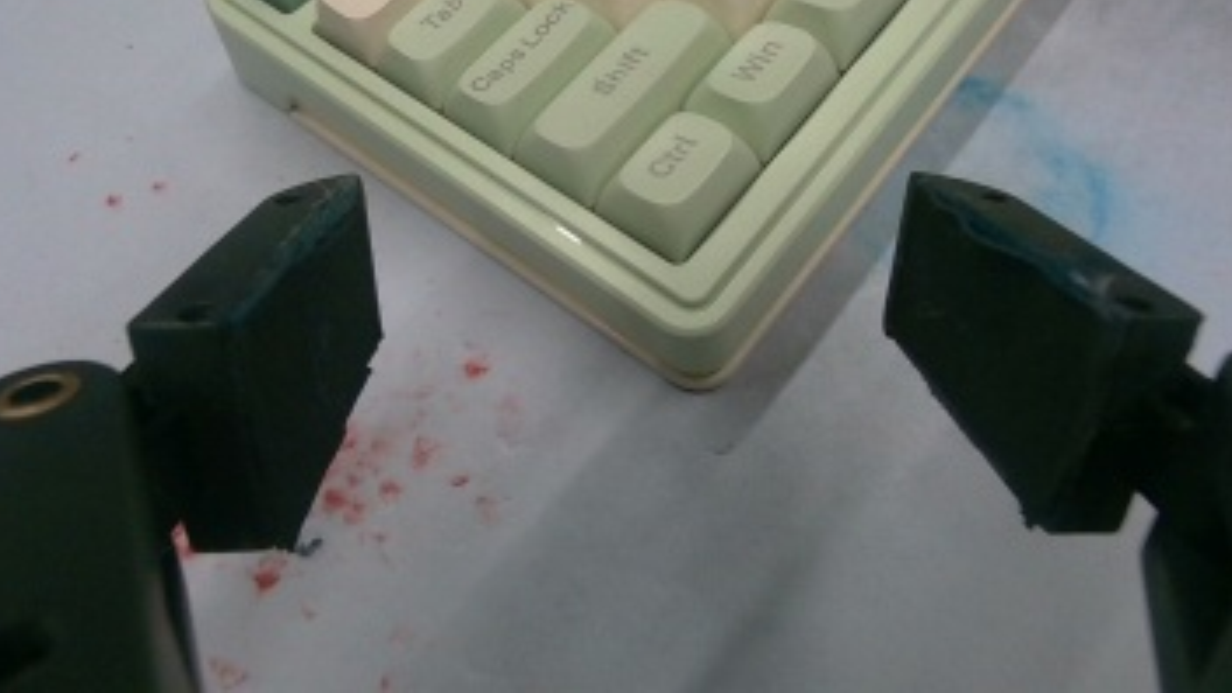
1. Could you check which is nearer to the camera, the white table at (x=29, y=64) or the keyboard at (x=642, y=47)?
The keyboard.
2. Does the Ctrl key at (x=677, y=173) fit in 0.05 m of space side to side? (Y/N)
Y.
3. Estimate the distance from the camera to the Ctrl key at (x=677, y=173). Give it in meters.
0.119 m.
